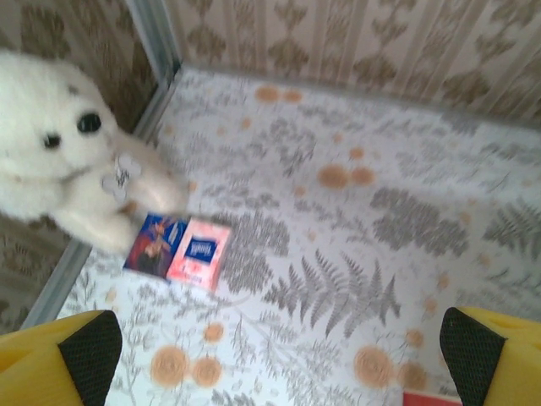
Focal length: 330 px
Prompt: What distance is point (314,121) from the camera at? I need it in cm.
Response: The camera is 50.7 centimeters from point (314,121).

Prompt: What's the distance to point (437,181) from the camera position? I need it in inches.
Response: Roughly 18.0 inches.

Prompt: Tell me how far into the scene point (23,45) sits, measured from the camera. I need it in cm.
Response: It's about 33.9 centimeters away.

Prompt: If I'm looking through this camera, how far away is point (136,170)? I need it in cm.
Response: 36.3 centimeters or so.

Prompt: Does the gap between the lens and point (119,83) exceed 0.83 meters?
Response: nope

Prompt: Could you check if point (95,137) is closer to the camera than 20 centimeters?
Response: nope

